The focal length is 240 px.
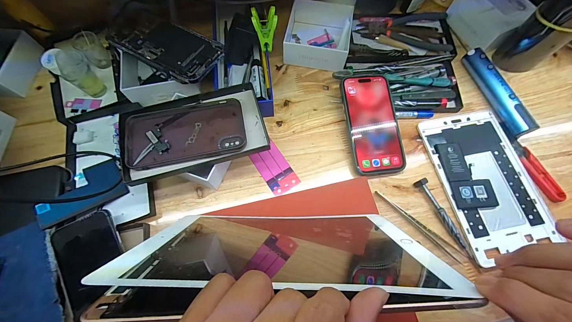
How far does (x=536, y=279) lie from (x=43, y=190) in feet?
1.585

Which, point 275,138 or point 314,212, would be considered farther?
point 275,138

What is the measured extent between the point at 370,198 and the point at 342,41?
260 millimetres

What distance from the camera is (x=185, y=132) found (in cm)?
31.8

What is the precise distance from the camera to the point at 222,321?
113 mm

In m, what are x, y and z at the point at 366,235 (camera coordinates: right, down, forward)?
(0.083, 0.077, 0.250)

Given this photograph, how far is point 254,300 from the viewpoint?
120 millimetres

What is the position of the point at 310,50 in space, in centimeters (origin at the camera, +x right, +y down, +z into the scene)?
(3.8, -17.3, 38.2)

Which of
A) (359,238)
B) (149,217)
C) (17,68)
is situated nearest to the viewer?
(359,238)

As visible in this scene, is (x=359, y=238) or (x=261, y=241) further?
(x=261, y=241)

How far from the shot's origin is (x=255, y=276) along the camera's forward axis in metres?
0.129

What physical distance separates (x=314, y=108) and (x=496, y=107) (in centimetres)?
28.0

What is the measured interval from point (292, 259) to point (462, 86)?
0.388m

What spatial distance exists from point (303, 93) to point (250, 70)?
9.2cm

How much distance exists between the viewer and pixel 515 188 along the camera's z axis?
33.7 centimetres

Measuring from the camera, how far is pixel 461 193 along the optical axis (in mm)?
330

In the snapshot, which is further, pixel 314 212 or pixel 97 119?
pixel 97 119

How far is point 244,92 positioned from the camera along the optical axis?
33.4cm

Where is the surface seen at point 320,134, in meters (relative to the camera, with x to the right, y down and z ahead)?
(0.052, -0.040, 0.369)

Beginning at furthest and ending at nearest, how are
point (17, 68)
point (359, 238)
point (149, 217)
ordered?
point (17, 68), point (149, 217), point (359, 238)

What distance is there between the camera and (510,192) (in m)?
0.334

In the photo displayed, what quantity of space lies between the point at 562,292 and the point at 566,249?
2.4cm

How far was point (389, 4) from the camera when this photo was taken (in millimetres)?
436
